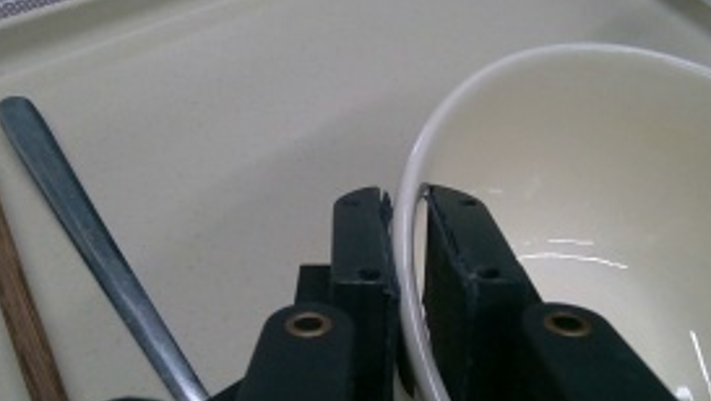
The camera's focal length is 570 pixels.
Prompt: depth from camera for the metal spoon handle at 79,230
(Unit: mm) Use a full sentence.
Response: The distance from the camera to the metal spoon handle at 79,230 is 141mm.

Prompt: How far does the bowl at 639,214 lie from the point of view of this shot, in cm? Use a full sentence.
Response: The bowl at 639,214 appears at a camera distance of 17.3cm.

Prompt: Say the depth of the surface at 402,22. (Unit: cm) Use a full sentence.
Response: Measured from the camera, the surface at 402,22 is 22.3cm away.

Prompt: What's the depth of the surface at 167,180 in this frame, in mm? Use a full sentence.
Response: The camera is separated from the surface at 167,180 by 157mm.

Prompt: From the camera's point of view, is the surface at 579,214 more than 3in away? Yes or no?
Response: yes

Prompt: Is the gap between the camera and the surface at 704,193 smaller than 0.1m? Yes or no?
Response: no

